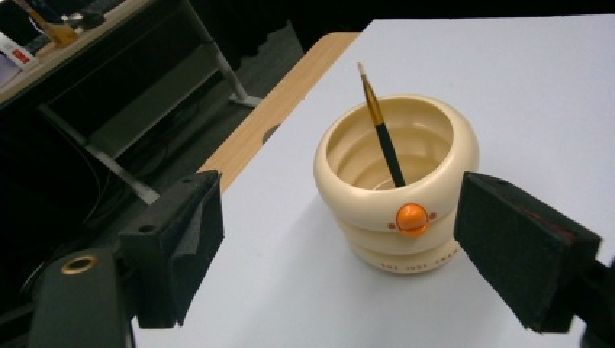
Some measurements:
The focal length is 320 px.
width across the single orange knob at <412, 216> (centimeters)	1.9
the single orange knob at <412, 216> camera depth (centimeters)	16.7
